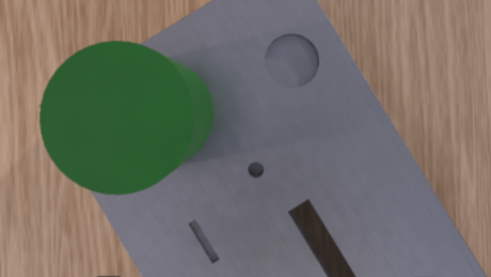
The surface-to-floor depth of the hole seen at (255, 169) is 1.5 cm.
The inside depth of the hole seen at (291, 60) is 0.7 cm.
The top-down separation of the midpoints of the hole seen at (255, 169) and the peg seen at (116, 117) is 5.4 cm.
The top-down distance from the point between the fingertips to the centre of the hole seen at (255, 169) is 1.6 cm.
